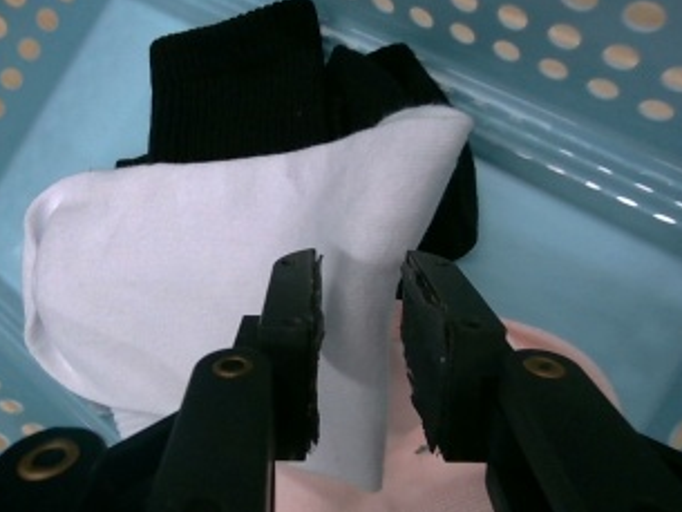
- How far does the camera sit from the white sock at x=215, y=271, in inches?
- approximately 5.4 in
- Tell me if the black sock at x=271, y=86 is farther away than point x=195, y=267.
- yes
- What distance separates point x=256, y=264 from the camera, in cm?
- approximately 13.1 cm
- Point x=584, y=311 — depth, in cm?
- approximately 15.3 cm
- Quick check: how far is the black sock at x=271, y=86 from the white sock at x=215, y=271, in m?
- approximately 0.074 m
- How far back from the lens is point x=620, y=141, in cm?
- approximately 15.4 cm
